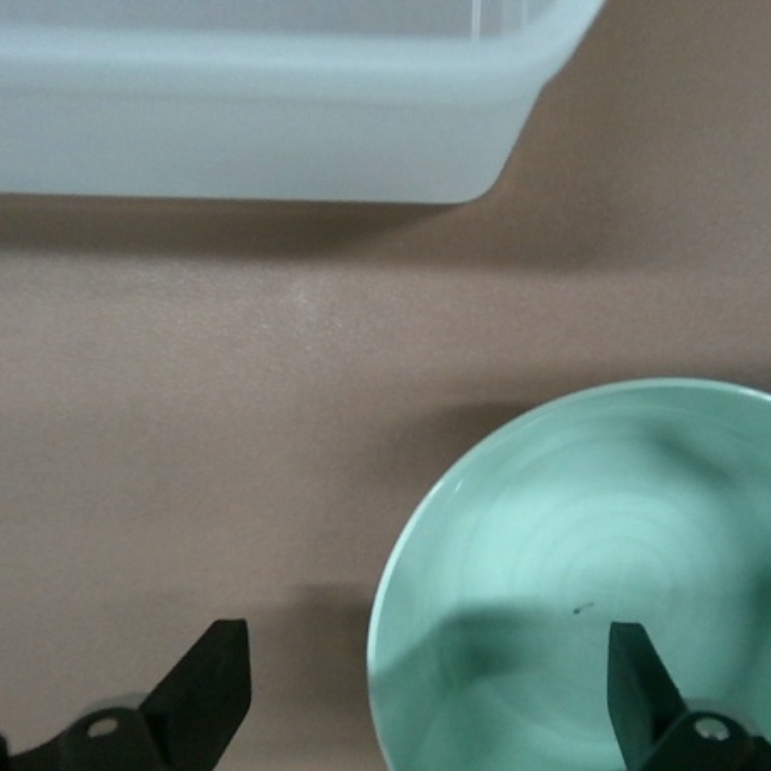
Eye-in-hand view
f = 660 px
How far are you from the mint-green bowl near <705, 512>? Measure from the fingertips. Roughly 8.2 centimeters.
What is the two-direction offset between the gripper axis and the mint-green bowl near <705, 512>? Right: 7.3 centimeters, then up: 3.6 centimeters.
